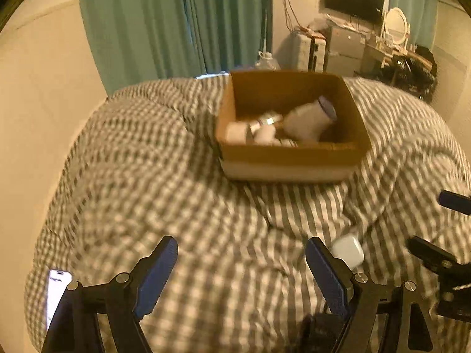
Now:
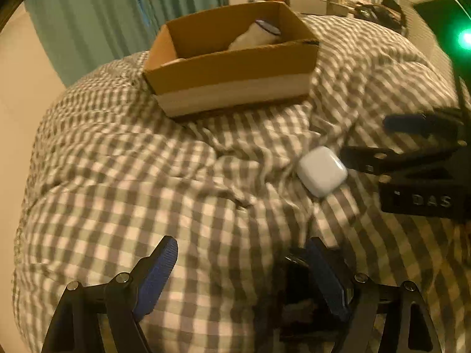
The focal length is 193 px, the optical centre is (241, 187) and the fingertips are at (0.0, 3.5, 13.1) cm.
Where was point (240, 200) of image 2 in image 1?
[286, 273]
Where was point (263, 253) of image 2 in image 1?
[297, 312]
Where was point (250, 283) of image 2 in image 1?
[286, 331]
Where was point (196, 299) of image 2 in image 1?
[254, 342]
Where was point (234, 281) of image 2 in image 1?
[277, 330]
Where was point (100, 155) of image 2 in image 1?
[170, 214]
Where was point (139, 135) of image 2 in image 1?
[204, 197]
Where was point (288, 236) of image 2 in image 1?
[315, 301]
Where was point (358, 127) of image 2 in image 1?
[382, 221]
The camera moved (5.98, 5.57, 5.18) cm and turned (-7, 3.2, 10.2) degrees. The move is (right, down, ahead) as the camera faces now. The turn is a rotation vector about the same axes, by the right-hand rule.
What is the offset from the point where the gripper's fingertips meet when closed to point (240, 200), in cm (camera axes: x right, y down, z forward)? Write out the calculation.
Same point in image 1: (286, 273)
Lens distortion: too large to triangulate
Depth ≈ 17.8 cm
Right of the camera = (x - centre x) · depth / focal length = (240 - 241) · 17.8 / 193 = -0.1 cm
Down from the camera = (y - centre y) · depth / focal length = (200 - 187) · 17.8 / 193 = 1.2 cm
Offset = (right, down, depth) - fingertips = (-0.1, 1.2, 17.8) - (0.0, 3.5, 13.1) = (-0.1, -2.3, 4.7) cm
Is that point where the fingertips would close? no
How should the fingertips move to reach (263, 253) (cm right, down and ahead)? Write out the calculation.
Same point in image 1: (297, 312)
Lens distortion: too large to triangulate
Depth ≈ 15.4 cm
Right of the camera ≈ 1.9 cm
Down from the camera ≈ 5.6 cm
Offset = (right, down, depth) - fingertips = (1.9, 5.6, 15.4) - (0.0, 3.5, 13.1) = (1.9, 2.1, 2.3) cm
Is that point where the fingertips would close? no
